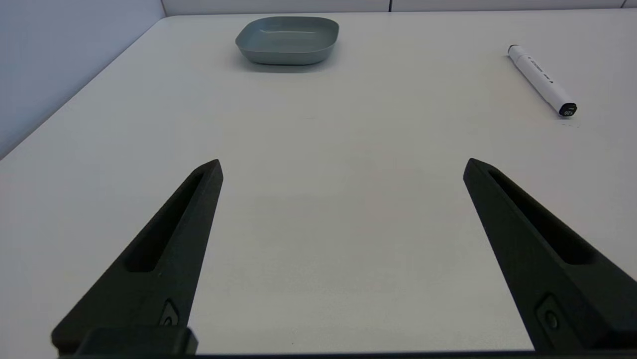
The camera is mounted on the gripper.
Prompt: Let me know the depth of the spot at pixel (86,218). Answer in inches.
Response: approx. 9.3 inches

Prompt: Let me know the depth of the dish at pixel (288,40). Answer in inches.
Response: approx. 18.2 inches

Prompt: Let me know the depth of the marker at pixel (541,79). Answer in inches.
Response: approx. 13.7 inches

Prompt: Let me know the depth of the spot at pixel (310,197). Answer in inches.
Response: approx. 9.7 inches

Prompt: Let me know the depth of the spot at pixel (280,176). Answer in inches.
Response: approx. 10.5 inches

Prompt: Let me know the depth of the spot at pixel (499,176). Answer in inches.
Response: approx. 4.1 inches

